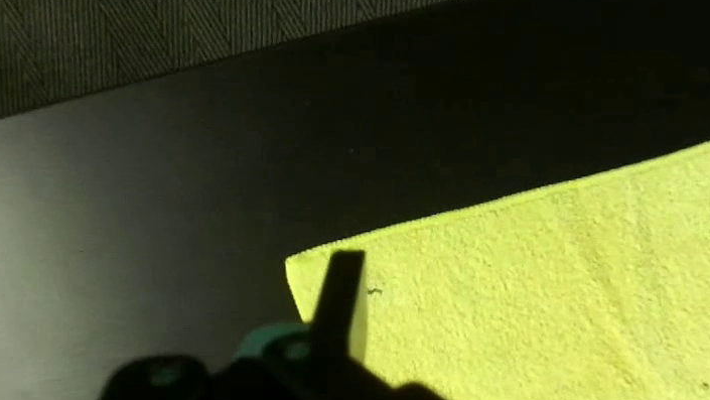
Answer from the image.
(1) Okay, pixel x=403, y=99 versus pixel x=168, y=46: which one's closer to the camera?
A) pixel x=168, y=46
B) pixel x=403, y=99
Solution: B
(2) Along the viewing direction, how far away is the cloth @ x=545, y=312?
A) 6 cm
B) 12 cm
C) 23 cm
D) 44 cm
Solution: D
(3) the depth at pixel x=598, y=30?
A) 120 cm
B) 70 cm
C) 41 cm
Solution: C
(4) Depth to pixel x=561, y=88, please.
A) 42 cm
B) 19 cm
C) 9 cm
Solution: A
